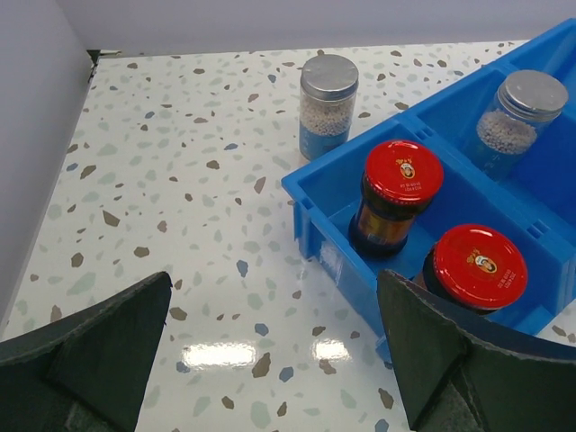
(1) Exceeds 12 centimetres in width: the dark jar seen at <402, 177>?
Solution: No.
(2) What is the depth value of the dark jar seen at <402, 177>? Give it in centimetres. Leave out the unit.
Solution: 29.3
